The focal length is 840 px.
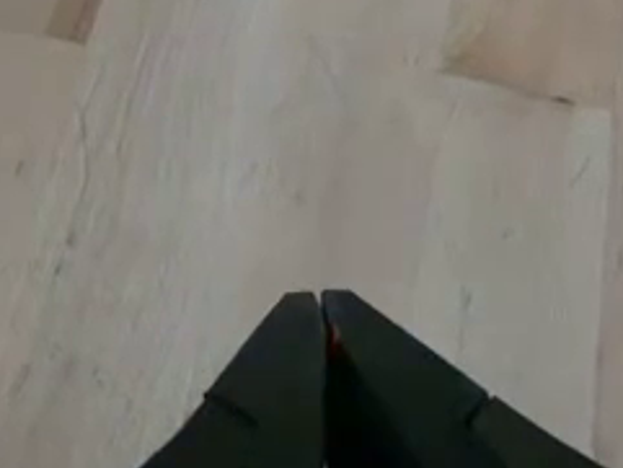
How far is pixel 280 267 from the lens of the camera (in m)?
0.191

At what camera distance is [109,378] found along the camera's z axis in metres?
0.179

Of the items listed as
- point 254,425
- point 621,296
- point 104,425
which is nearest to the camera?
point 254,425

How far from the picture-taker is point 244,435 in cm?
6.8

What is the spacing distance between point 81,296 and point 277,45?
78mm

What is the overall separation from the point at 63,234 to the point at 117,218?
1.3 cm

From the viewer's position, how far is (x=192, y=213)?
0.629 feet

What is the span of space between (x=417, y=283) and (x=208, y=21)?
82mm

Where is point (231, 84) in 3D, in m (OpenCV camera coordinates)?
(-0.020, -0.037, 0.202)

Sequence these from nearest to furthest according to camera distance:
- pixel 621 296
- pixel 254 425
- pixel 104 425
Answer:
pixel 254 425
pixel 104 425
pixel 621 296

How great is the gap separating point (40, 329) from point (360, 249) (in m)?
0.074

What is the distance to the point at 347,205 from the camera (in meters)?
0.197

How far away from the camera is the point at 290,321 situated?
9.6cm

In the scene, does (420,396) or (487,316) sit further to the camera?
(487,316)

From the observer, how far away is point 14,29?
19.9 centimetres

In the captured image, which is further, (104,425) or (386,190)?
(386,190)

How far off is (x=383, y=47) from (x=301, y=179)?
42mm

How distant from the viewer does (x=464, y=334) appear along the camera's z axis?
192mm

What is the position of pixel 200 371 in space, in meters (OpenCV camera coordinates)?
(-0.024, 0.029, 0.182)

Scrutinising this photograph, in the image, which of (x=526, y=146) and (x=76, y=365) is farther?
(x=526, y=146)

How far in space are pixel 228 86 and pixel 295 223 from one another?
38 millimetres

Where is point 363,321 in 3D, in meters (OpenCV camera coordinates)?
(0.006, 0.010, 0.098)

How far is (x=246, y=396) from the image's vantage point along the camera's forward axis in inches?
2.98
